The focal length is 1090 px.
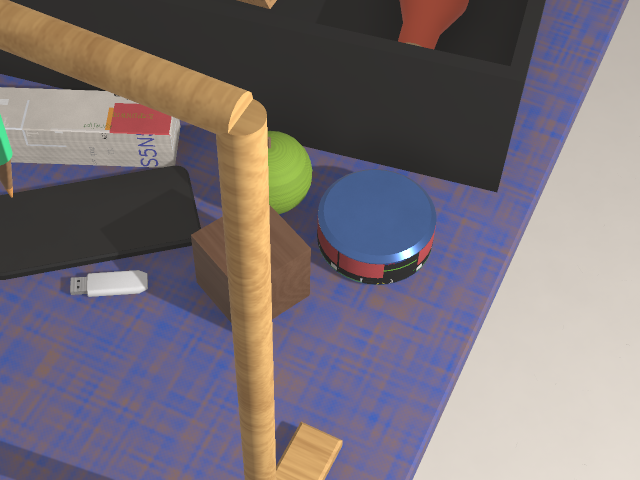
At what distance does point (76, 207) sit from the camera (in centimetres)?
80.4

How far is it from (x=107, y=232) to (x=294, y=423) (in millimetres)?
202

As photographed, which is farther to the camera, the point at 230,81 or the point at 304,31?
the point at 230,81

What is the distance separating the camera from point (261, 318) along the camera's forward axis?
1.443ft

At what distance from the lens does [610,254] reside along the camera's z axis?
154.9 cm

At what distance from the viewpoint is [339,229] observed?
76.5 centimetres

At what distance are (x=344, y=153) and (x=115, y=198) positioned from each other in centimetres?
18.0

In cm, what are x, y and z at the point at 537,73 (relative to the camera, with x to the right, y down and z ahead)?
(18.2, -13.9, 90.8)

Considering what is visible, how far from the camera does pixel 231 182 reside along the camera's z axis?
0.37m

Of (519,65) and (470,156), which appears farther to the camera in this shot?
(470,156)

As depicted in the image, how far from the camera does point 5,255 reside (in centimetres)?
77.8

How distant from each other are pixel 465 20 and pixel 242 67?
236 mm

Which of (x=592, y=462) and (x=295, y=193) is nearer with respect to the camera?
(x=295, y=193)

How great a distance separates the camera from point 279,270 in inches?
28.31

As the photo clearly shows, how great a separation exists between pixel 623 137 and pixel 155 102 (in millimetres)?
1430

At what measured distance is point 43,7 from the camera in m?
0.81

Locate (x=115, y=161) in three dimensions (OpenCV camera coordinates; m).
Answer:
(-0.157, -0.060, 0.834)
